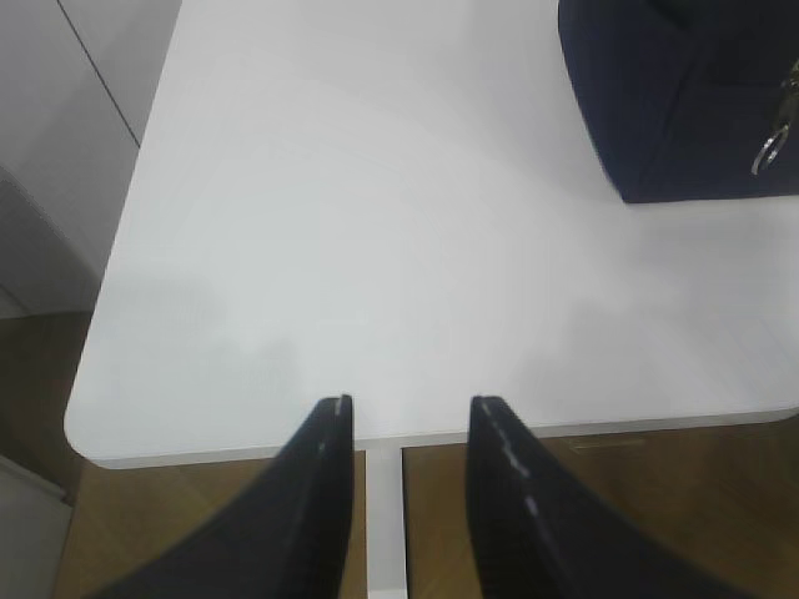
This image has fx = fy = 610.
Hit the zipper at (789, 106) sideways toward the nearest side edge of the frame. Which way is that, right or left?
Right
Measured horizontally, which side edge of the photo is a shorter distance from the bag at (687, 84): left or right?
Right
